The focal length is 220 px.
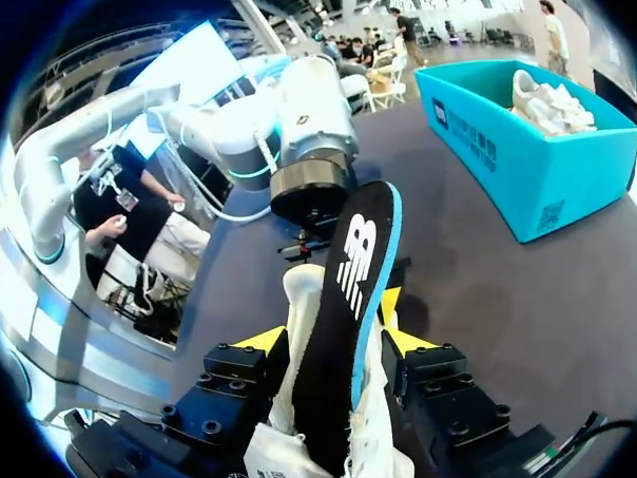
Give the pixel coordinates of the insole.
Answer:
(348,293)

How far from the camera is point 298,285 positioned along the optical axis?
174mm

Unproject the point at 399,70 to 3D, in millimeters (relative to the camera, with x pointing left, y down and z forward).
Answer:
(-779, -1757, 1685)

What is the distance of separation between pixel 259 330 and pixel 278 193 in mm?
222

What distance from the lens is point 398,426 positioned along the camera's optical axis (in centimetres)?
14.2

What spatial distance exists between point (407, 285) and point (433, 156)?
0.853ft

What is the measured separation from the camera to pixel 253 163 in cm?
31.7

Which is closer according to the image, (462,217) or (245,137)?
(462,217)

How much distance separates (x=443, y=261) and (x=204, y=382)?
0.835ft

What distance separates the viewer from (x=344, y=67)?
2378 mm

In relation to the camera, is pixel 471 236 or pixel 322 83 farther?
pixel 322 83

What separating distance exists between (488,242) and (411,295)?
0.389 ft

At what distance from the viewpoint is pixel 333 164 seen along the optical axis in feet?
0.582

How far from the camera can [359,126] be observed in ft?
1.929

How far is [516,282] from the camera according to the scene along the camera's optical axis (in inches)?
6.46

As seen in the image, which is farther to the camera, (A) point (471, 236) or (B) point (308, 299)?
(A) point (471, 236)

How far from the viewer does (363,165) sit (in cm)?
43.7

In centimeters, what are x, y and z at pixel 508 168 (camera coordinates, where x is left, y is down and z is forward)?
(-20.6, -8.2, 16.8)
